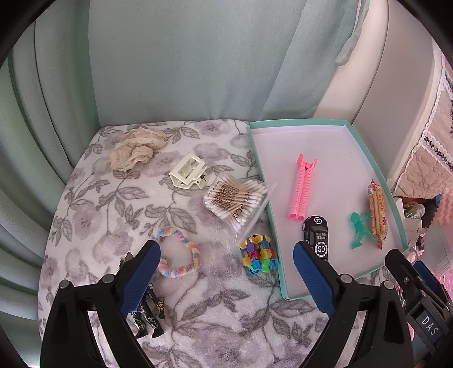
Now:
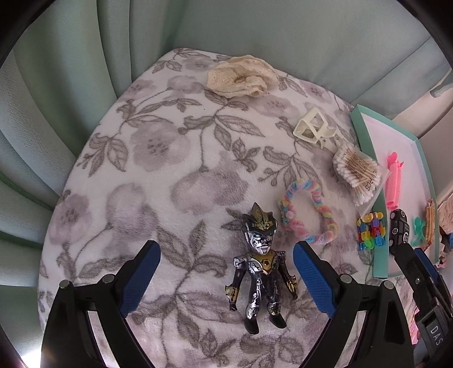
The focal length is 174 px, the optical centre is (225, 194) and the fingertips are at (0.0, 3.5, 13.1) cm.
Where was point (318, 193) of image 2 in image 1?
[180, 235]
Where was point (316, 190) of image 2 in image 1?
[174, 233]
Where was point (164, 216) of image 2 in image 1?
[90, 266]
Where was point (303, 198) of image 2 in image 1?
[174, 240]
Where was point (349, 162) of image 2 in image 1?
[218, 194]
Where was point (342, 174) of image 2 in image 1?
[210, 210]
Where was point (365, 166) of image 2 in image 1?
[235, 193]
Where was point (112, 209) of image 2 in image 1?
[68, 265]
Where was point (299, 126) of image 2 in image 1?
[173, 178]
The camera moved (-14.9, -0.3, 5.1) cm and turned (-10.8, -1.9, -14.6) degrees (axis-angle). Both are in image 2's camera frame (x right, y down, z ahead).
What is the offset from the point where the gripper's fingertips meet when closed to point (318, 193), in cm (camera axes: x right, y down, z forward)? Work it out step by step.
Same point in image 1: (180, 235)
Lens distortion: too large to triangulate
Depth ≈ 15.9 cm
Right of the camera ≈ 9.4 cm
Down from the camera ≈ -0.1 cm
From the fingertips = (right, down, depth) − fingertips = (9.4, -0.1, 15.9) − (0.0, 3.5, 13.1) = (9.4, -3.6, 2.8) cm
Between the fingers? no
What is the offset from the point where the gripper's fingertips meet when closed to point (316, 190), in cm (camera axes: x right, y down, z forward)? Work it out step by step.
Same point in image 1: (174, 233)
Lens distortion: too large to triangulate
Depth ≈ 15.4 cm
Right of the camera ≈ 8.9 cm
Down from the camera ≈ -0.5 cm
From the fingertips = (right, down, depth) − fingertips = (8.9, -0.5, 15.4) − (0.0, 3.5, 13.1) = (8.9, -4.0, 2.3) cm
Between the fingers? no
